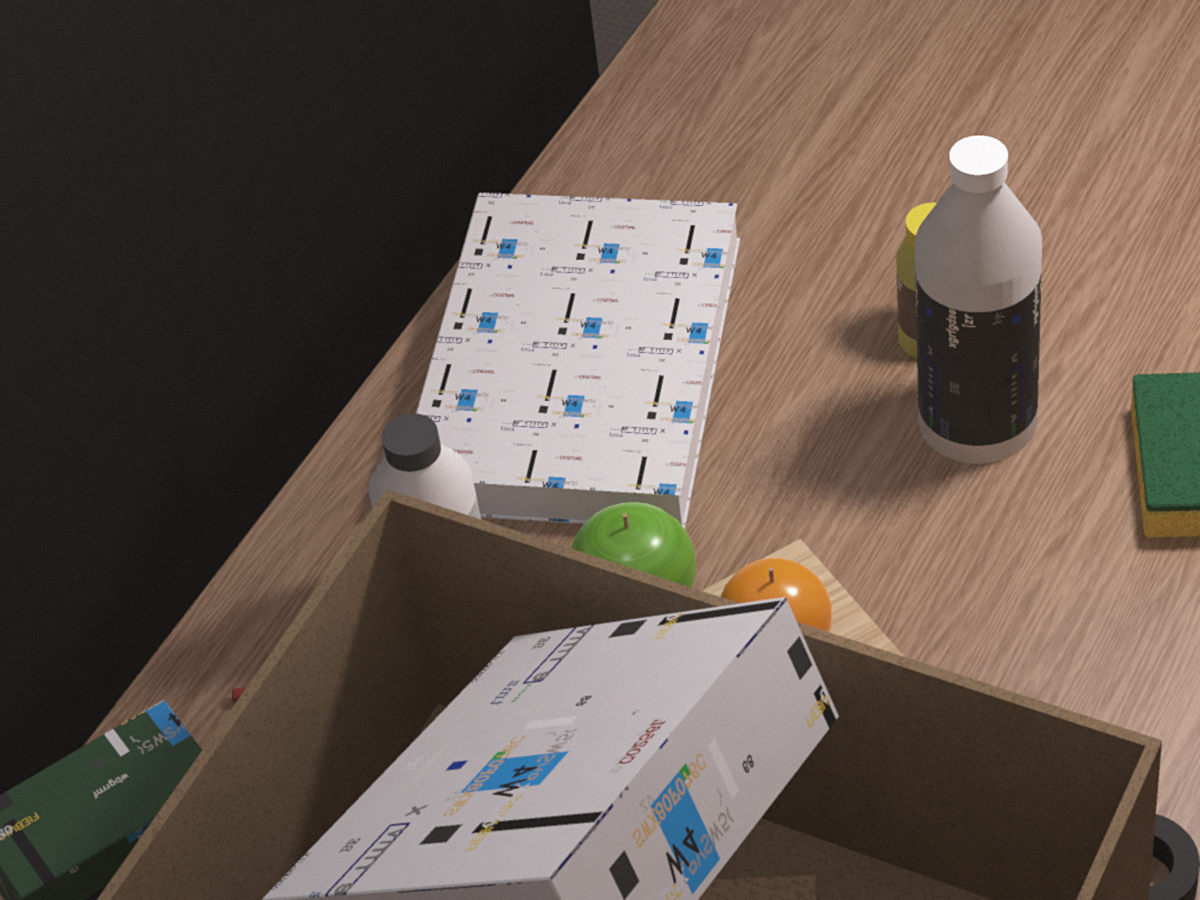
So how far away from us is the bottle seen at (978, 311) in this picture? A rough figure will do.
1.5 m.
If I'm looking through this camera, how far away is the book seen at (582, 351)? A rough figure will do.
1.6 m.
delta depth point (471, 416) vs point (1119, 770)? A rough figure will do.
0.3 m.
I want to know how far point (335, 147) is from the camera. A rough figure will do.
2.1 m.
What's the spatial distance between point (471, 416) and the bottle seen at (978, 311)? A rough figure will do.
0.3 m.
In this image, is the box seen at (91, 808) over 3 m away from the camera? (Y/N)
N.
Point (574, 386) and point (266, 808): which is further from the camera?
Point (574, 386).
Distance of point (1173, 513) from the lens? A rough figure will do.
1.5 m.
